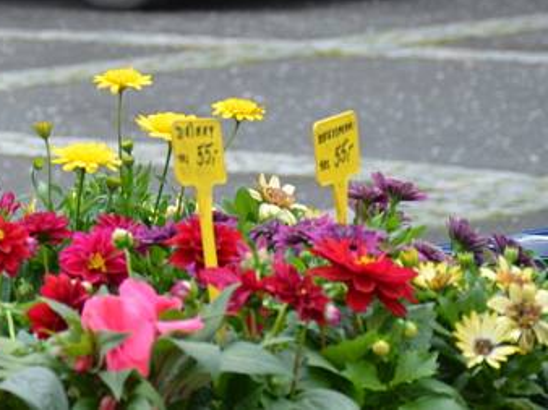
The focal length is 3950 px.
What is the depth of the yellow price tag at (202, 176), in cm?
389.2
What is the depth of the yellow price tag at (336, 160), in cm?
422.6
